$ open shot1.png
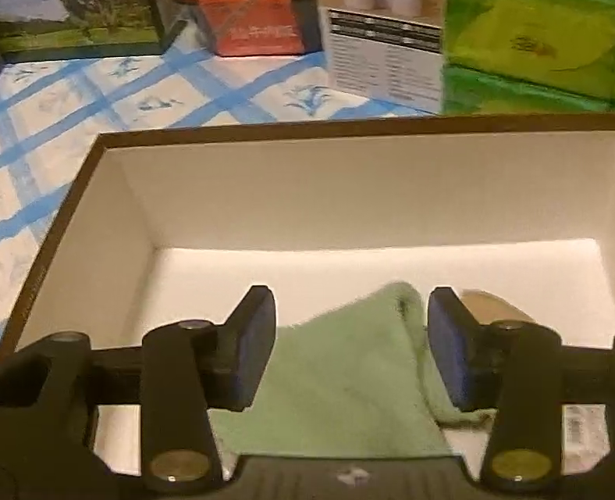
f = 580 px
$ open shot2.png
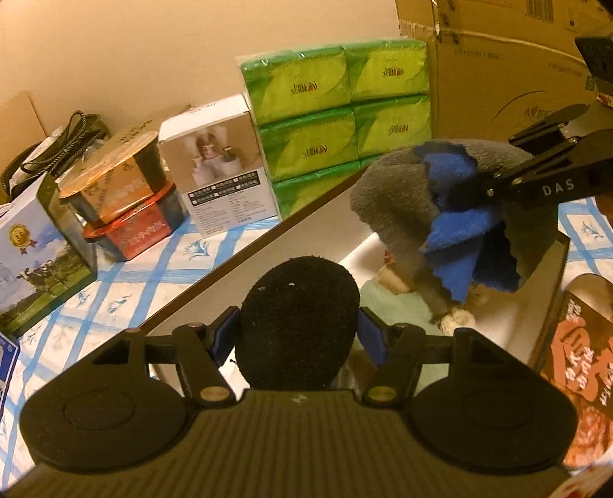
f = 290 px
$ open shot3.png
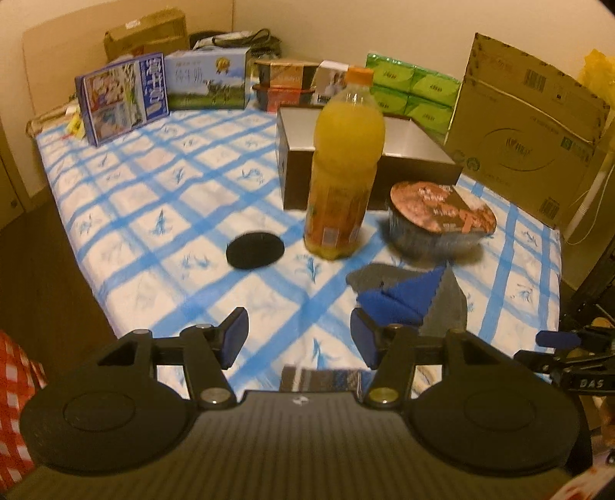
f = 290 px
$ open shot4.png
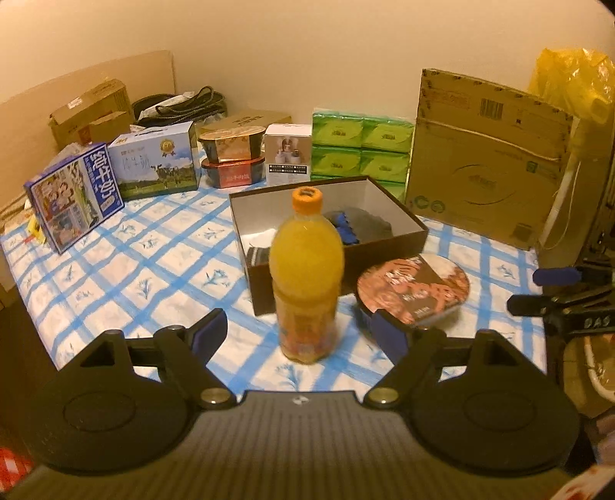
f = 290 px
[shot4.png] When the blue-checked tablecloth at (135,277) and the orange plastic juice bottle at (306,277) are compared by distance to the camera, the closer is the orange plastic juice bottle.
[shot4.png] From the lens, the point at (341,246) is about 0.331 metres away.
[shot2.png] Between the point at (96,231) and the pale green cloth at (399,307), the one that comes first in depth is the pale green cloth at (399,307).
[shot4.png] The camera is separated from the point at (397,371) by 0.069 metres.
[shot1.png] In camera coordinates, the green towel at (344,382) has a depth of 0.311 metres.
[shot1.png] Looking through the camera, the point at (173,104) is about 0.582 metres away.
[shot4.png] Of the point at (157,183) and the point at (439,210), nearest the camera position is the point at (439,210).
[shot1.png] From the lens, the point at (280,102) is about 0.553 metres away.
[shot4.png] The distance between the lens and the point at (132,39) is 1.164 metres.
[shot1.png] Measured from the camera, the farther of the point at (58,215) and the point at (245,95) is the point at (245,95).
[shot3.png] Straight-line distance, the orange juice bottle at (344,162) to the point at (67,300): 1.147 metres.
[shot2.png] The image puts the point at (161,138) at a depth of 0.339 metres.
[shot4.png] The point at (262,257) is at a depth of 0.590 metres.
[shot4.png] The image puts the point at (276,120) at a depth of 1.277 metres.
